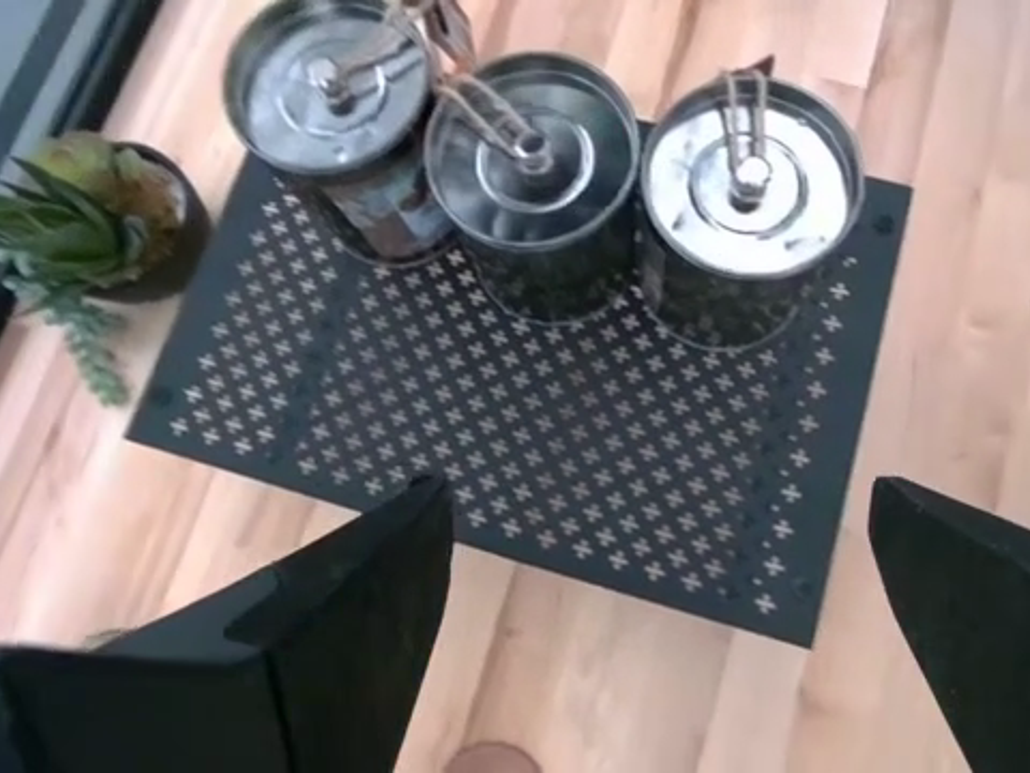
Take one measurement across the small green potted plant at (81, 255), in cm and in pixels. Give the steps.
True span ≈ 11.8 cm
Edge pixels: (20, 302), (185, 178)
Span in pixels = √((185 - 20)² + (302 - 178)²) = 206 px
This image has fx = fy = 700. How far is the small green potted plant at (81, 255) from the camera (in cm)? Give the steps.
Distance = focal length × true span / span in pixels = 700 × 11.8 / 206 = 40.1 cm
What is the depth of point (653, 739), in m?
0.411
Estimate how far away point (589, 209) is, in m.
0.241
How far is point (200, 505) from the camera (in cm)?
44.8
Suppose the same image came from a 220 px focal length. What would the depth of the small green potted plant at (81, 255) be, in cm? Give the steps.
Distance = focal length × true span / span in pixels = 220 × 11.8 / 206 = 12.6 cm
